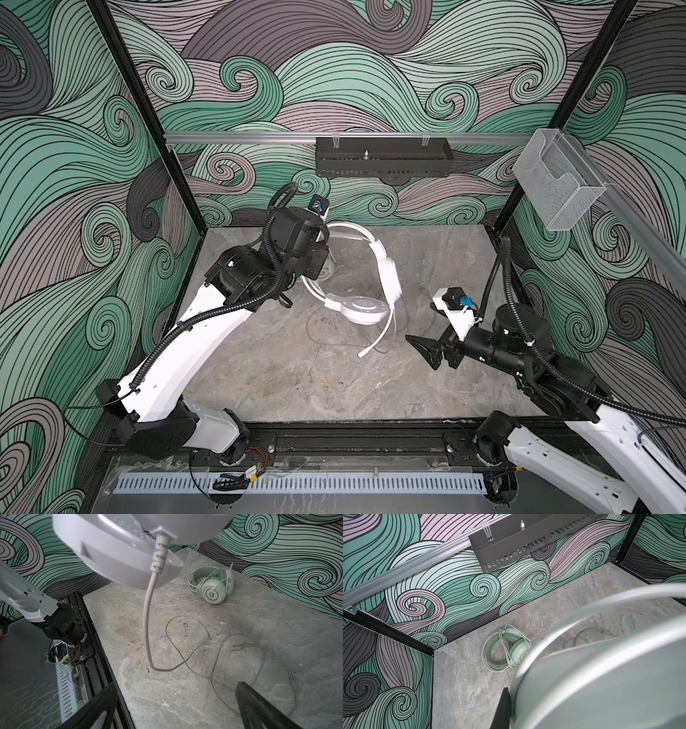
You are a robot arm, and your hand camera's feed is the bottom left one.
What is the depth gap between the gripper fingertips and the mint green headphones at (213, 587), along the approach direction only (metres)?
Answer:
0.40
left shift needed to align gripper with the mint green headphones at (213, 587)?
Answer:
no
